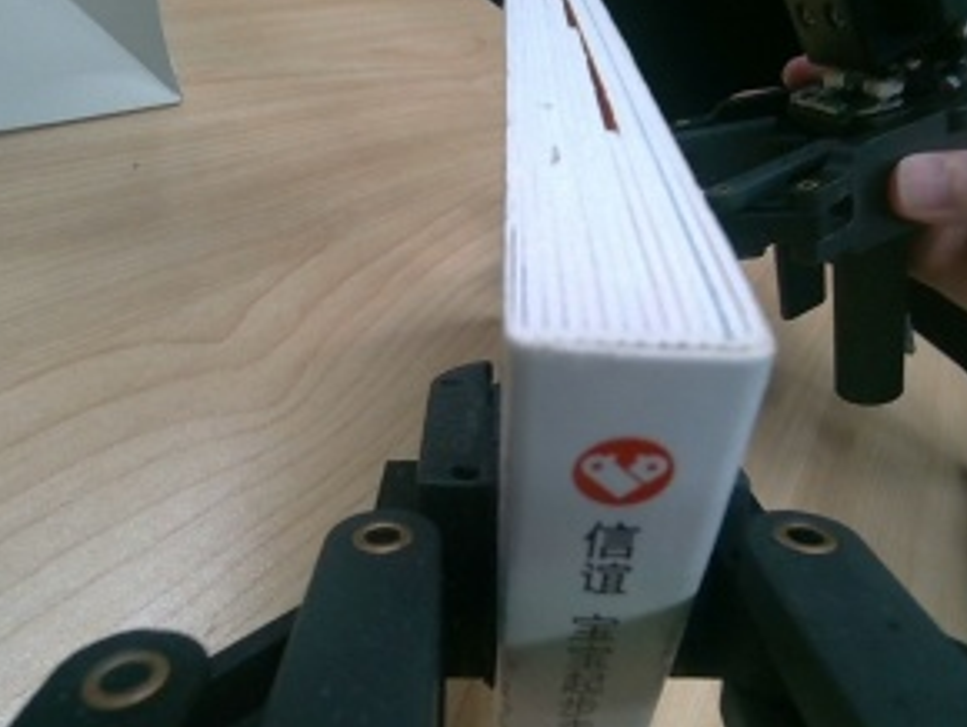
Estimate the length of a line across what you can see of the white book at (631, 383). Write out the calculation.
Physical size ≈ 2.0 cm
Opposite edges: (504, 383), (764, 385)
Size in the image = √((764 − 504)² + (385 − 383)²) = 260 px
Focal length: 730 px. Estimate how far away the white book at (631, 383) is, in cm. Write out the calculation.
Depth = focal length × physical size ÷ size in the image = 730 × 2.0 ÷ 260 = 5.6 cm
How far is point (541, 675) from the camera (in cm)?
7.8
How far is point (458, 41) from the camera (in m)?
0.409
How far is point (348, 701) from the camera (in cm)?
5.3
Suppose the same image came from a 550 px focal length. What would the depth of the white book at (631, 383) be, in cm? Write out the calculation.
Depth = focal length × physical size ÷ size in the image = 550 × 2.0 ÷ 260 = 4.2 cm
